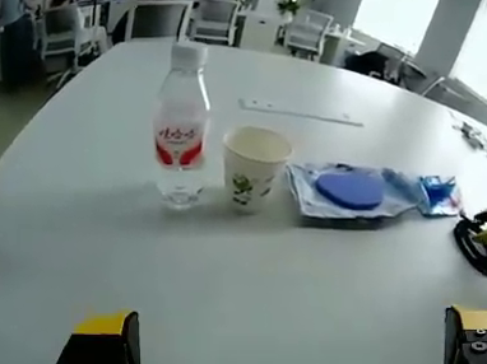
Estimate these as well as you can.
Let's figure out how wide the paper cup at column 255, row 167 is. 2.4 in
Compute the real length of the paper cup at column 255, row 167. 3.6 in
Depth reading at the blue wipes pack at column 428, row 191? 16.7 in
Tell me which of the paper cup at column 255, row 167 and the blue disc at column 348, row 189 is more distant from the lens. the blue disc
